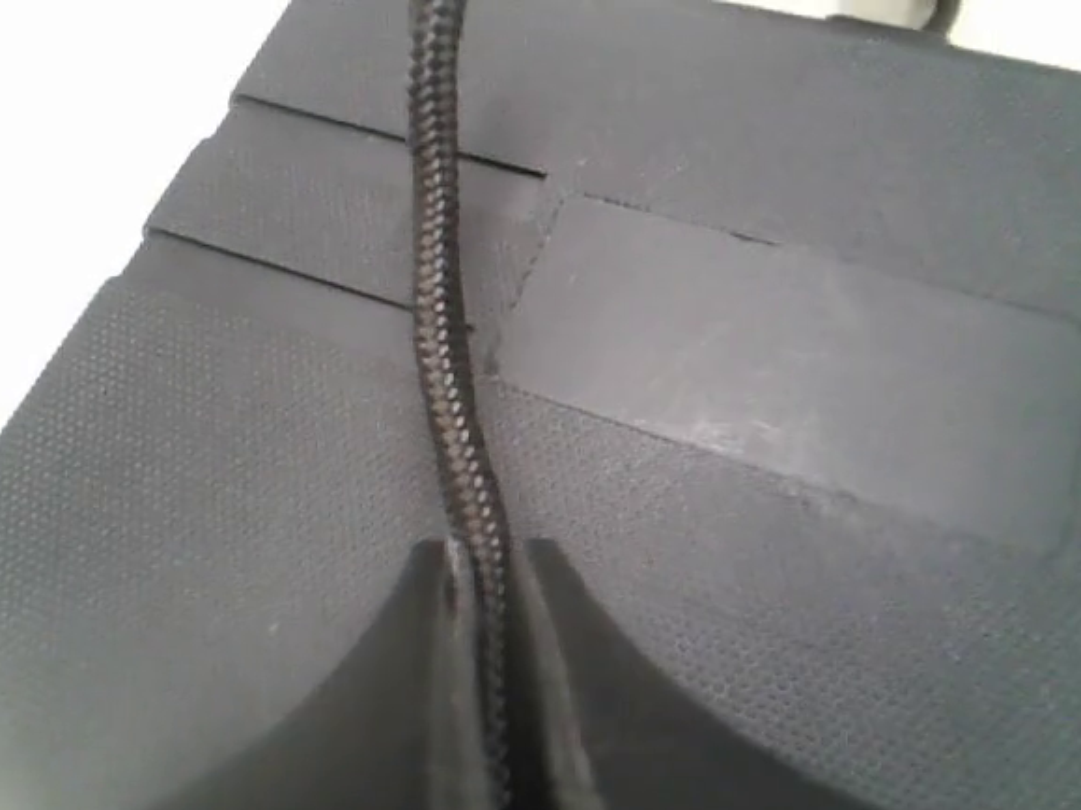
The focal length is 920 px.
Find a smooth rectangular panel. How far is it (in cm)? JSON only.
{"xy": [775, 364], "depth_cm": 15.8}
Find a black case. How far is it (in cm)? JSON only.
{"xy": [180, 467], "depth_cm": 16.2}
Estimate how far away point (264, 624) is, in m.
0.148
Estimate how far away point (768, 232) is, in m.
0.170
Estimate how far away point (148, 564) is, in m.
0.155
